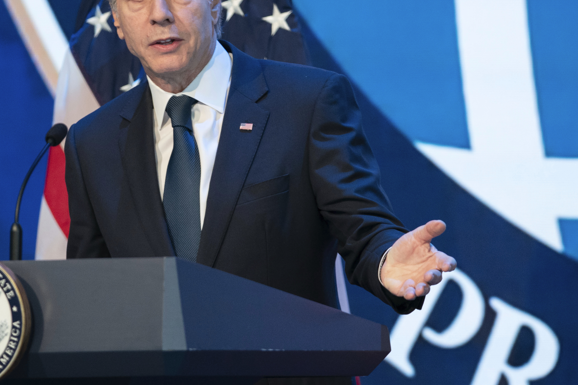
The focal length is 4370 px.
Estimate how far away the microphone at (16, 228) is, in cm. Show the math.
Opposite edges: (58, 124), (9, 259)
Real size parallel to the image plane ≈ 19.8 cm
Size in pixels = sqrt((58 - 9)^2 + (259 - 124)^2) = 144 px
Depth = focal length * real size / size in pixels = 4370 * 19.8 / 144 = 600.9 cm
